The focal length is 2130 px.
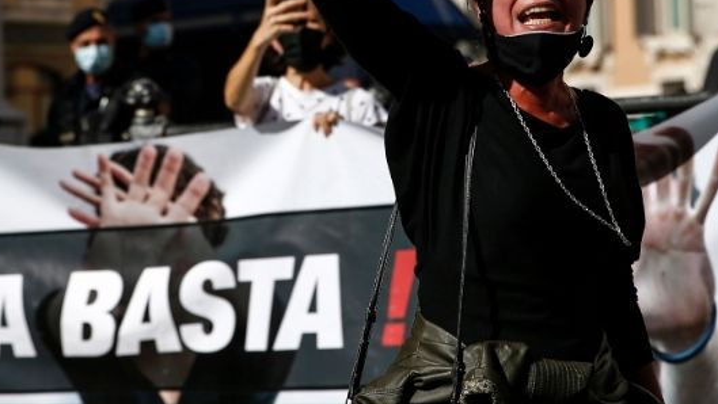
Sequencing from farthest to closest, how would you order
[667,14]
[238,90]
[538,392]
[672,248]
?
[667,14]
[238,90]
[672,248]
[538,392]

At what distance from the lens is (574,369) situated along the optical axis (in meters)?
3.98

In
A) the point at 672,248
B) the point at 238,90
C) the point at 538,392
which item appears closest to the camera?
the point at 538,392

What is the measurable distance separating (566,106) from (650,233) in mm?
2024

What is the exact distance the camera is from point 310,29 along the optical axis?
7348 mm

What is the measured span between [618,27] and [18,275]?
33258 mm

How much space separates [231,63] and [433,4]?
277 cm

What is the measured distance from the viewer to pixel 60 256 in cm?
724

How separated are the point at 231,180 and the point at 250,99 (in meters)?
0.59

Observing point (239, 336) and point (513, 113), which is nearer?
point (513, 113)

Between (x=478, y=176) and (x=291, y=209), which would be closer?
(x=478, y=176)

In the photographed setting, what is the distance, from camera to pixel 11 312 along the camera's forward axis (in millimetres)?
7340

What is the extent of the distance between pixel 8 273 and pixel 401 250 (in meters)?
1.62

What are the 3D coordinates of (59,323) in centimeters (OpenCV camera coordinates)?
(-102, 41, 723)

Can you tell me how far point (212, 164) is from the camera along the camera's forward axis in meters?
6.97

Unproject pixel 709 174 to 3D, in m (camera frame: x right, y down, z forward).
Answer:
(0.99, -0.08, 6.08)

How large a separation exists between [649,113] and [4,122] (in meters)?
9.78

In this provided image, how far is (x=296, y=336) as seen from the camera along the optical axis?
664cm

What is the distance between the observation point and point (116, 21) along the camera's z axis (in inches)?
854

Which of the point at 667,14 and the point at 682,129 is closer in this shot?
the point at 682,129

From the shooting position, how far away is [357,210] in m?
6.56

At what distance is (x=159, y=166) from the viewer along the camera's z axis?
23.2 feet

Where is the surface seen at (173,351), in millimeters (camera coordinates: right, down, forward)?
(-606, 489, 6945)
